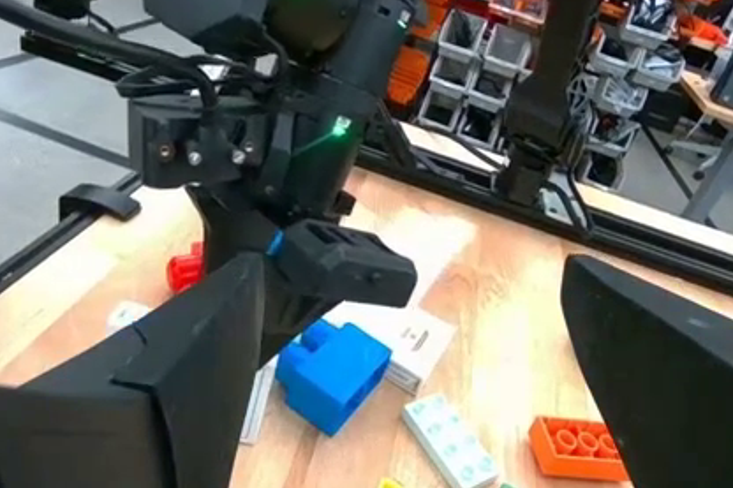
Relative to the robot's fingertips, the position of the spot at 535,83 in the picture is higher.
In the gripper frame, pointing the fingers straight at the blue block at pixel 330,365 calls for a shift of 3 centimetres to the left and 18 centimetres down.
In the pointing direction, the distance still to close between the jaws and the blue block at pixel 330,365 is 20 centimetres.
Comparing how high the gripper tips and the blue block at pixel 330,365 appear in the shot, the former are higher.
